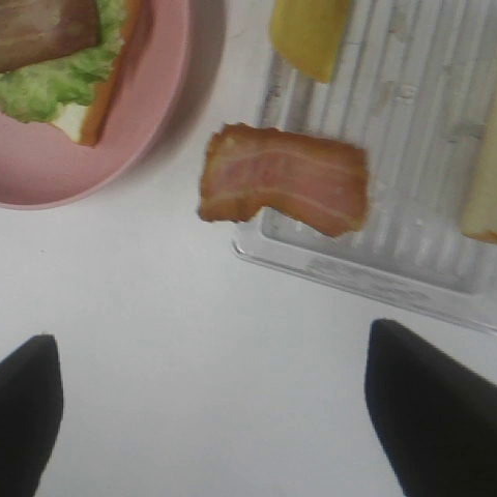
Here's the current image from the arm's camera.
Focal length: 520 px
Which direction in the camera image, right or left, would you advise sending the gripper so it ends up farther from the bacon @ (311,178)?
left
If the arm swaps the places of the bacon and the lettuce leaf, which way does the lettuce leaf travel in the image, left or right?
right
